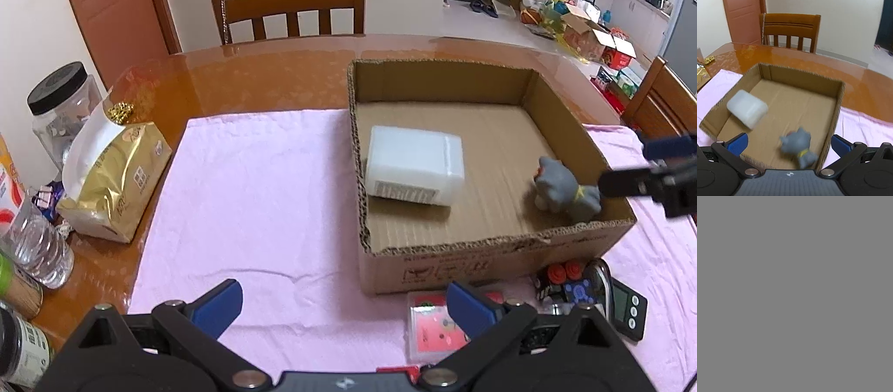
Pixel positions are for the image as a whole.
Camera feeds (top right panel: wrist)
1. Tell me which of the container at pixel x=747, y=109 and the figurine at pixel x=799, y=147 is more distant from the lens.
The container
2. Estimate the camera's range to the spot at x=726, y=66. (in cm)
49.4 cm
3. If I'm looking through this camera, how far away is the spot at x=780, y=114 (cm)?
31.5 cm
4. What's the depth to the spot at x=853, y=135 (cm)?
28.4 cm
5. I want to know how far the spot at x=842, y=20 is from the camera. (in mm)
1528 mm
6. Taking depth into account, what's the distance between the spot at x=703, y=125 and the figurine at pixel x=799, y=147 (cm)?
20.8 cm
